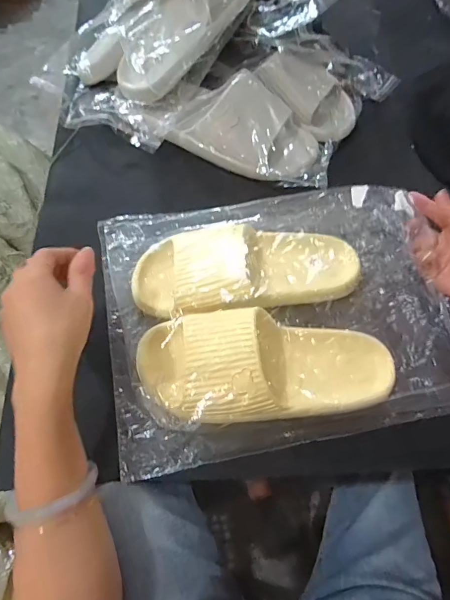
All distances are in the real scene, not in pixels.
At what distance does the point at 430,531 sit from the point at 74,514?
4.141ft

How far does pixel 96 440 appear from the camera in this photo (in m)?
0.36

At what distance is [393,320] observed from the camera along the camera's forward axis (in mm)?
393

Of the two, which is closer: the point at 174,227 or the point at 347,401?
the point at 347,401

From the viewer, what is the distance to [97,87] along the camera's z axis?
58.1 cm

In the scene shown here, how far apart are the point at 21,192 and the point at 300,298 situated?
0.43 meters

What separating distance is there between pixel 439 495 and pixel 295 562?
49.4 cm

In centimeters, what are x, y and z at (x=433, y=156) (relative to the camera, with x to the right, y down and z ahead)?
(29.7, -20.2, 56.6)

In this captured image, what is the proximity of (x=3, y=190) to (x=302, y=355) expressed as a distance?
463 mm

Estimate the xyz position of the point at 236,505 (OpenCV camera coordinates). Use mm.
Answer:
(32, 570, 1066)

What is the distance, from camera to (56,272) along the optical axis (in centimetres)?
35.3

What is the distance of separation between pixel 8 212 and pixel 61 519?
41.8 cm

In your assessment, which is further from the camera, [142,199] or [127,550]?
[142,199]

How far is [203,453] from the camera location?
0.36 metres

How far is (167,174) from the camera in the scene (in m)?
0.53

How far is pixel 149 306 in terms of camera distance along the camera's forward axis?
1.357 ft

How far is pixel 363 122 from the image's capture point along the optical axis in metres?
0.59

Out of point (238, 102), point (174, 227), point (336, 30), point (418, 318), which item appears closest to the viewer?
point (418, 318)

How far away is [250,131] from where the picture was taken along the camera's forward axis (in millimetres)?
503

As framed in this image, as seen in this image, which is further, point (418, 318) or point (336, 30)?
point (336, 30)

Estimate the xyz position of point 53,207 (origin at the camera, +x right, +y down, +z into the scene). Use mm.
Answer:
(-208, -111, 485)

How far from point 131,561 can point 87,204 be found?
39.0 cm

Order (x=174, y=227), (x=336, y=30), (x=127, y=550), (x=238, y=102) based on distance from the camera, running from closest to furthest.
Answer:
(x=127, y=550)
(x=174, y=227)
(x=238, y=102)
(x=336, y=30)
